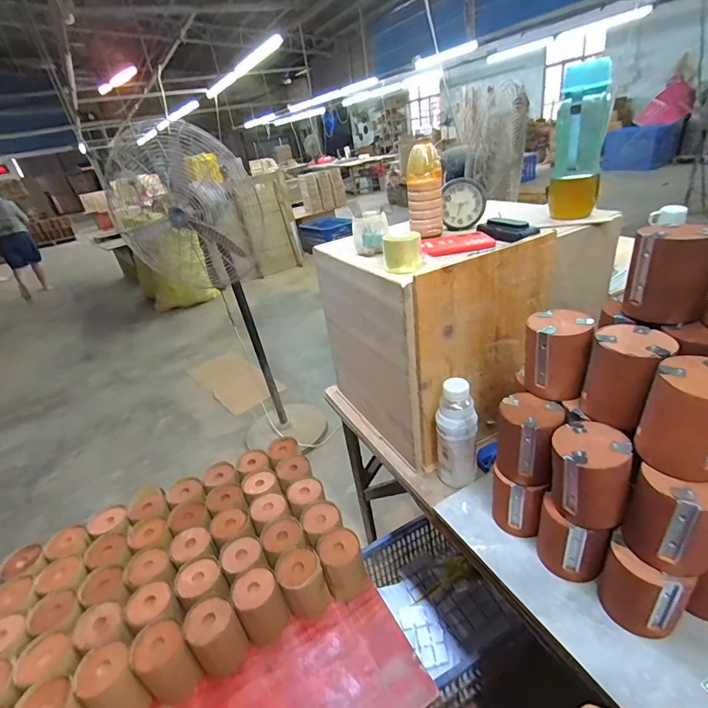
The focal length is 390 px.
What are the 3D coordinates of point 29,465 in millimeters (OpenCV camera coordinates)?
(-1712, 589, 2082)

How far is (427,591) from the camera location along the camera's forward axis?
110.2cm

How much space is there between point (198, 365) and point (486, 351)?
2.496 meters

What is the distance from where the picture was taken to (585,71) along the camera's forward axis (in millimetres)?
603

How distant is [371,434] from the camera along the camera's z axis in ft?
2.740

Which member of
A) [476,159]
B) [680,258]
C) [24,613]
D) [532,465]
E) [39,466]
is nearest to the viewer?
[680,258]

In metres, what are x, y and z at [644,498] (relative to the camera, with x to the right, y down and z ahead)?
(0.303, 0.150, 0.411)

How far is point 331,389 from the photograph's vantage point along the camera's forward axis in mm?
1002

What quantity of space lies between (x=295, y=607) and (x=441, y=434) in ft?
1.475

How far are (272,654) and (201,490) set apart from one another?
0.398 meters

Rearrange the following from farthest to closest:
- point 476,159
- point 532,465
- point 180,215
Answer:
point 476,159 > point 180,215 > point 532,465

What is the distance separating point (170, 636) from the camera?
2.214 feet

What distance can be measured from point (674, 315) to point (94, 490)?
2.189 metres

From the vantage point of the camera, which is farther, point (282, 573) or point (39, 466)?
point (39, 466)

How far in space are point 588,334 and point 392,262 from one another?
284mm

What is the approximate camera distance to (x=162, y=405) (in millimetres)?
2406

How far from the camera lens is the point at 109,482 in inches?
73.07

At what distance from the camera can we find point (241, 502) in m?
0.930

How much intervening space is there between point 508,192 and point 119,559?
1631 mm

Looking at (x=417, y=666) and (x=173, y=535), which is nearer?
(x=417, y=666)

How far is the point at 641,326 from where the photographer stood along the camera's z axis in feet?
1.517

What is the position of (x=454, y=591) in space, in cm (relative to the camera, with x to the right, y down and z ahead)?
(27.4, 65.1, 107.8)

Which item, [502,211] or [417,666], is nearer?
[417,666]
